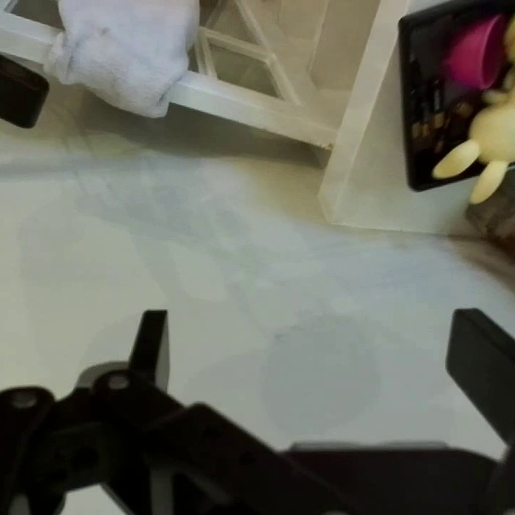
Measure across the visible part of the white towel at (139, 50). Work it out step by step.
True span ≈ 14.1 cm
Endpoints: (60, 33), (187, 61)
Span in the image = √((187 - 60)² + (61 - 33)²) = 130 px
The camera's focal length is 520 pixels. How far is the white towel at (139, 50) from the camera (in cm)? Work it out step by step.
Distance = focal length · true span / span in the image = 520 · 14.1 / 130 = 56.4 cm
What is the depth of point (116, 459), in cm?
11.6
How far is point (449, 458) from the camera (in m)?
0.09
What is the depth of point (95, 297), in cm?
47.2
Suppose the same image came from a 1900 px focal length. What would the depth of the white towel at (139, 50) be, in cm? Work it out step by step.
Distance = focal length · true span / span in the image = 1900 · 14.1 / 130 = 206.1 cm
